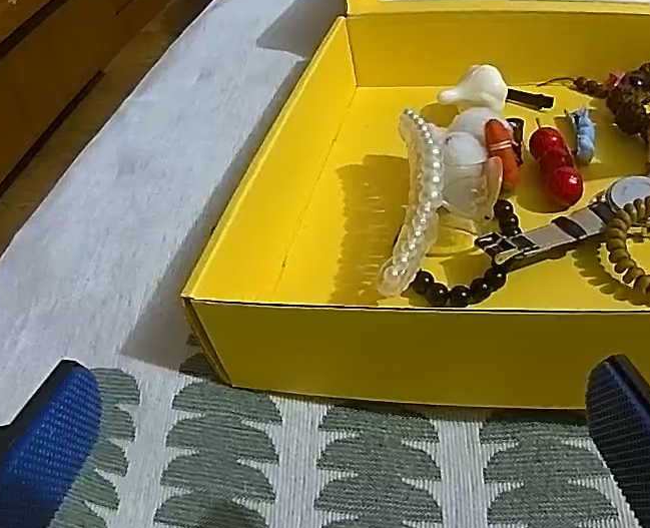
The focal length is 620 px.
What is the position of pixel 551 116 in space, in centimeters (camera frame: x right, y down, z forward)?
(14.0, -8.8, 35.5)

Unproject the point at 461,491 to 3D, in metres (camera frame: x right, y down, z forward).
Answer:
(0.050, 0.087, 0.219)

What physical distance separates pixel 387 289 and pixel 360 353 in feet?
0.115

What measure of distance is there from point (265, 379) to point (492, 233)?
0.120 meters

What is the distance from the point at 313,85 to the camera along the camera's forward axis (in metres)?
0.342

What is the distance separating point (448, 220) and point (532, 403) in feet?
0.288

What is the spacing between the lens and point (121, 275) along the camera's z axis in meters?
0.320

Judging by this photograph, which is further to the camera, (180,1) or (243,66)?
(180,1)

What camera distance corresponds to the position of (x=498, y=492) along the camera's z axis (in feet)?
0.708

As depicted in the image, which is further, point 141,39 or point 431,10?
point 141,39

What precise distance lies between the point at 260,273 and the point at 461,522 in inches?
5.46

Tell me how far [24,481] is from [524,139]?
323mm

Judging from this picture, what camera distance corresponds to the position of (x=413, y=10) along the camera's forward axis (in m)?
0.383

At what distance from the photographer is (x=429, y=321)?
20.3 centimetres

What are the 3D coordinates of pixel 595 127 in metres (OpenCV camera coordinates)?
(0.161, -0.078, 0.336)

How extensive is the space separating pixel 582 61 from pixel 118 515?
14.68 inches

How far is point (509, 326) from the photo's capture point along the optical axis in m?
0.195

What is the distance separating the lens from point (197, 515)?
223 millimetres

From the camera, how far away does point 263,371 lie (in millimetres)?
244

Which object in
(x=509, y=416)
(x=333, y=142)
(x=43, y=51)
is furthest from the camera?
(x=43, y=51)

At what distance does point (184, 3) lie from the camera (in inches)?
64.07

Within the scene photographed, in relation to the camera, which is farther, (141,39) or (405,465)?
(141,39)

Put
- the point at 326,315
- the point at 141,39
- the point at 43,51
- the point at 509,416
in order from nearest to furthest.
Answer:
the point at 326,315 < the point at 509,416 < the point at 43,51 < the point at 141,39
